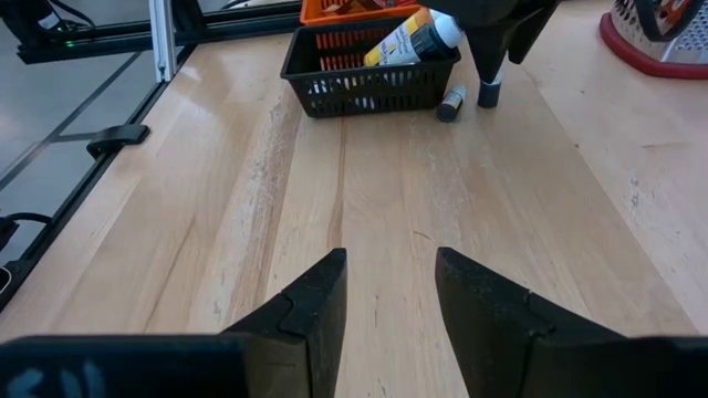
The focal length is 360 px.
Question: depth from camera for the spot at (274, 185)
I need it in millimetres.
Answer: 303 millimeters

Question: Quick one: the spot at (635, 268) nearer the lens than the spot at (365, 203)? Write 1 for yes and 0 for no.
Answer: 1

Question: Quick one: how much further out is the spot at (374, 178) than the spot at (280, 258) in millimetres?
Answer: 44 millimeters

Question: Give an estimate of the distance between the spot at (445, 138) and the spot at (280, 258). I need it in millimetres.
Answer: 175 millimeters

